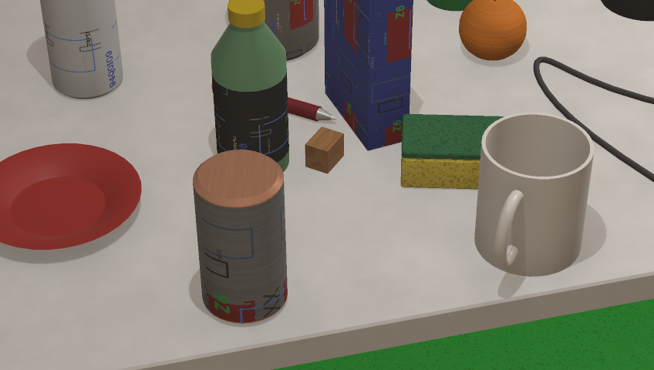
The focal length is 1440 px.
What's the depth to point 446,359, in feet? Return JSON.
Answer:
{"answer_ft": 6.7}
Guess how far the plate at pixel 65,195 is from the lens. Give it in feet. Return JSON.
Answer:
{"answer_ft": 4.0}
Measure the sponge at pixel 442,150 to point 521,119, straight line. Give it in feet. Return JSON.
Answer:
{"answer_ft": 0.3}
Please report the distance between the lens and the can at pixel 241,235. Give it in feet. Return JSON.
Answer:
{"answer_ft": 3.4}
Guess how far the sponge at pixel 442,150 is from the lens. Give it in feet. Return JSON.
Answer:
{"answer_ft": 4.0}
